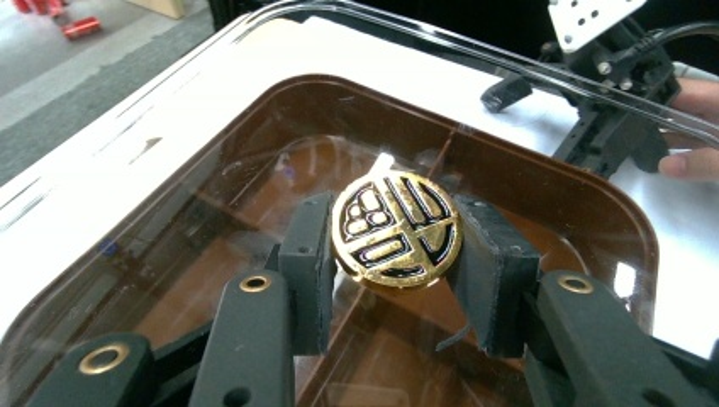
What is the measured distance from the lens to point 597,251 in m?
0.24

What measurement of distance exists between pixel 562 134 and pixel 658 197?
9.2 cm

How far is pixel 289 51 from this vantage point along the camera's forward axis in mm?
402

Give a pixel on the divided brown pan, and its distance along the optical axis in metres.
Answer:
(550, 195), 0.243 metres

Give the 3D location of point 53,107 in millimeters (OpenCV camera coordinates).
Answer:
(-941, -294, 1125)

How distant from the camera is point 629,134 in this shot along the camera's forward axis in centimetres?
24.1

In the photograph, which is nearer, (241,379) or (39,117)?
(241,379)

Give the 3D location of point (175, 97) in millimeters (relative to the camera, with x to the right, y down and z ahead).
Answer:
(-175, -101, 350)

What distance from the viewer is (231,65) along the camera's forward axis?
38.4cm

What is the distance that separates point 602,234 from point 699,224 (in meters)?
0.13

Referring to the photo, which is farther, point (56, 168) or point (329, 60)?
point (329, 60)

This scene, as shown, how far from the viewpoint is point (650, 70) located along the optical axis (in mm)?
232

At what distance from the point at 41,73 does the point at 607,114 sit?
1.59 metres

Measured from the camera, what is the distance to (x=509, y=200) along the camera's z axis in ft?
0.86

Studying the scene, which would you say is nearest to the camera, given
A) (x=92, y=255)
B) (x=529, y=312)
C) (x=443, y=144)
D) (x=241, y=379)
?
(x=241, y=379)

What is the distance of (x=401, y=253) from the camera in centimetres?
9.1

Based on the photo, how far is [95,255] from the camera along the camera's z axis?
19.0 centimetres

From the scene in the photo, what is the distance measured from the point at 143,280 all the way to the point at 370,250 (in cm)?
18.8
